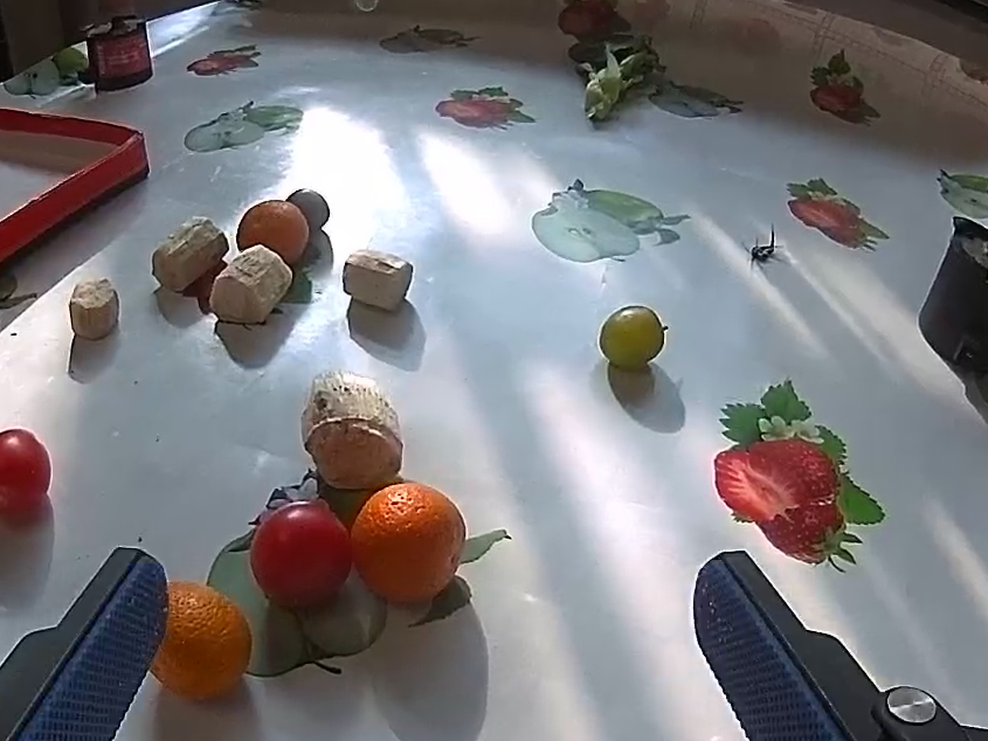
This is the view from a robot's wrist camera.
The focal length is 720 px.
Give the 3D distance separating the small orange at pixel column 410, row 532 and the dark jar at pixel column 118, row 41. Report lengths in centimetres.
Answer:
Roughly 55.4 cm.
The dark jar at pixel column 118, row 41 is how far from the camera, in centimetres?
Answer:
Looks like 55.5 cm.
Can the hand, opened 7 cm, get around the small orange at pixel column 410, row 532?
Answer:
Yes.
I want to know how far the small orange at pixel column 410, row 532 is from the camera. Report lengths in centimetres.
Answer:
Maybe 20.2 cm.
